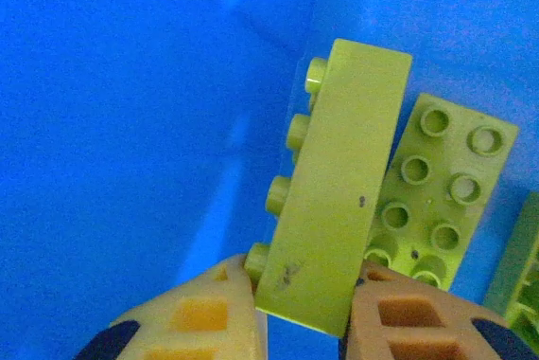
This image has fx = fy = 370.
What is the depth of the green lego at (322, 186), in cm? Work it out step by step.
True size ~ 6.0 cm
Endpoints: (290, 319), (358, 43)
Apparent size = sqrt((358 - 290)**2 + (319 - 43)**2) = 284 px
Distance = focal length * true size / apparent size = 370 * 6.0 / 284 = 7.8 cm
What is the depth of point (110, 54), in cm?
6.9
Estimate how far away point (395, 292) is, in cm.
7.2
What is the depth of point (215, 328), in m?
0.072
